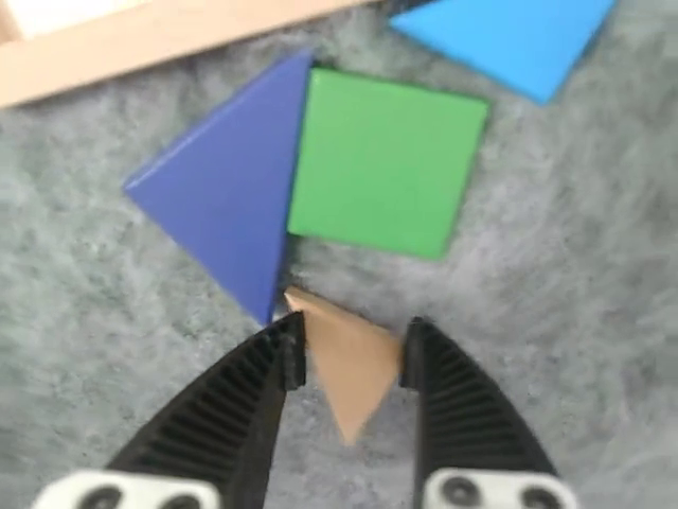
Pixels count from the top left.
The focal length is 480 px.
Prompt: how far and which way, in camera directions (left/right, up/down, forward/back), is the green square at [387, 151] from the small tan wooden triangle at [354, 352]? (Unit: cm)
Response: 0.6 cm right, 4.5 cm up, 2.1 cm back

Prompt: Considering only width, is the green square too wide to pass between fingers opened to 1.5 cm? Answer yes or no.
Response: yes

